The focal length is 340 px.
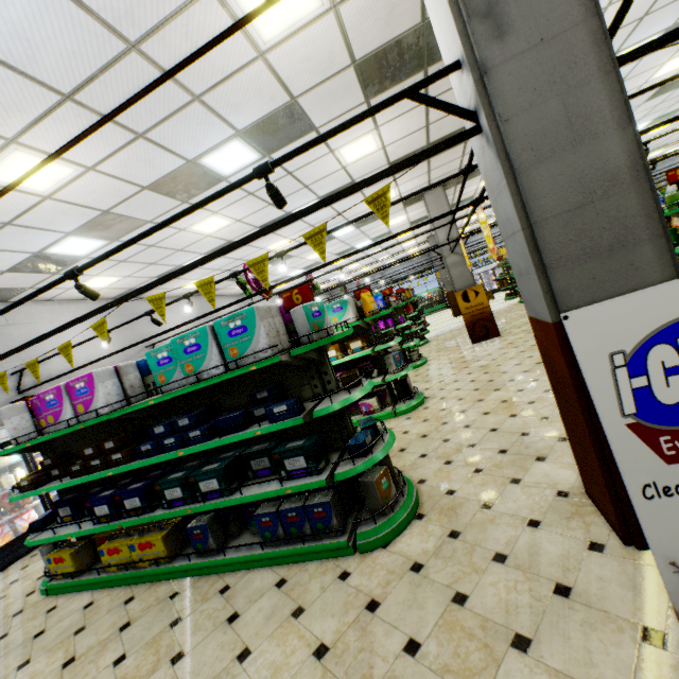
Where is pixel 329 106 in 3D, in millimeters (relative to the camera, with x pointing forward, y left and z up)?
(4918, 146, 3373)

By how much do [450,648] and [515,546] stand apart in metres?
0.90

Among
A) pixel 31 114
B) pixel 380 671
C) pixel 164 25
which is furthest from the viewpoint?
pixel 31 114

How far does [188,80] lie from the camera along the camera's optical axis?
3641 millimetres

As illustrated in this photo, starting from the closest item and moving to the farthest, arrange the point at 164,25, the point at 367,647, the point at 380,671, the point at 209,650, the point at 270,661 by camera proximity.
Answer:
the point at 380,671 → the point at 367,647 → the point at 270,661 → the point at 209,650 → the point at 164,25

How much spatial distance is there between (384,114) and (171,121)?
10.9 ft

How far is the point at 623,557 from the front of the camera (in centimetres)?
216

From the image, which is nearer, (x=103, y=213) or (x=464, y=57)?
(x=464, y=57)

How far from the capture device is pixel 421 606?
2324 millimetres

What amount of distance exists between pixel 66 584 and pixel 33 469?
3456mm

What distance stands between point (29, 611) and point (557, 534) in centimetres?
587

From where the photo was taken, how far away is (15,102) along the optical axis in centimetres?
321

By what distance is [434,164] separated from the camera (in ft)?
28.7

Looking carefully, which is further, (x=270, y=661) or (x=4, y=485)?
(x=4, y=485)

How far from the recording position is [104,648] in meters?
3.01

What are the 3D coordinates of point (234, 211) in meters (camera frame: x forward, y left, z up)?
(7.28, 2.24, 2.74)

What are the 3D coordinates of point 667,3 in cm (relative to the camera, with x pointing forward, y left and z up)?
(536, -518, 530)

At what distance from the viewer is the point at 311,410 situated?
3.23 meters

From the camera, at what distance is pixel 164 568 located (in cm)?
370

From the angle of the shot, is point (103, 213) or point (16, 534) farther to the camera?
point (16, 534)

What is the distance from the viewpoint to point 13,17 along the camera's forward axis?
2.56 metres

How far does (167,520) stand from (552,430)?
15.5 feet

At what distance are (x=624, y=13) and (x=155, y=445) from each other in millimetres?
4932
